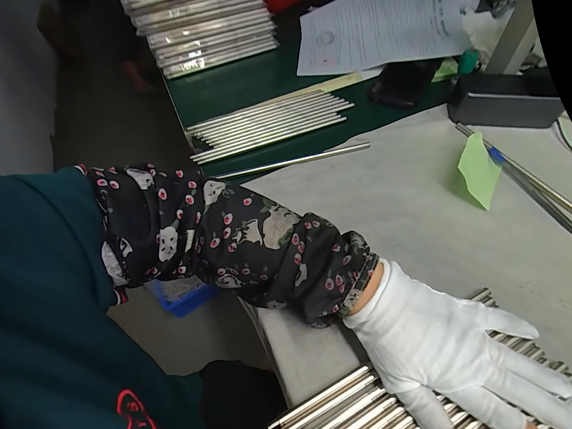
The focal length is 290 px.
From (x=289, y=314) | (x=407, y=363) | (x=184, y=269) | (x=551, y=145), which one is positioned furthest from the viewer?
(x=551, y=145)

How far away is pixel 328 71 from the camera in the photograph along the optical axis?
538 mm

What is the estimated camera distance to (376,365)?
22.0cm

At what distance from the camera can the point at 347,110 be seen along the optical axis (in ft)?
1.493

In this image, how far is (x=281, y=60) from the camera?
0.618m

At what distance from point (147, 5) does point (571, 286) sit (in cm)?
71.1

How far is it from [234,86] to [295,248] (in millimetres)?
511

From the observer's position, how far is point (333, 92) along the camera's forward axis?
0.494 meters

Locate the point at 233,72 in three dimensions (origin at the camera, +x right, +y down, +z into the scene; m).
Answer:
(-0.111, -0.297, 0.606)

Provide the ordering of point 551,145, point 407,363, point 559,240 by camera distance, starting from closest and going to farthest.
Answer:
point 407,363, point 559,240, point 551,145

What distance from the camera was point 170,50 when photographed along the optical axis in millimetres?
545

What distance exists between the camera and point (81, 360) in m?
0.169

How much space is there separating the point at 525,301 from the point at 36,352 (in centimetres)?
37.1

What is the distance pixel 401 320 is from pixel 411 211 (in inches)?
6.21

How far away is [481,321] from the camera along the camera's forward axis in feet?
0.775

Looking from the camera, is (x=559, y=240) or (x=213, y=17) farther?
(x=213, y=17)

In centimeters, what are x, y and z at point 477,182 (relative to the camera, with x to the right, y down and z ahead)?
(21.8, -3.6, 33.0)

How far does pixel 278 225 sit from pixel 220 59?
1.685 ft

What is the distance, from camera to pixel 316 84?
0.512m

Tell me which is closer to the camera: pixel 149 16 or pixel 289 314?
pixel 289 314

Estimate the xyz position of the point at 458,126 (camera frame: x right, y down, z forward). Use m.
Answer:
(0.251, -0.128, 0.420)

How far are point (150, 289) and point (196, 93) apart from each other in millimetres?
698
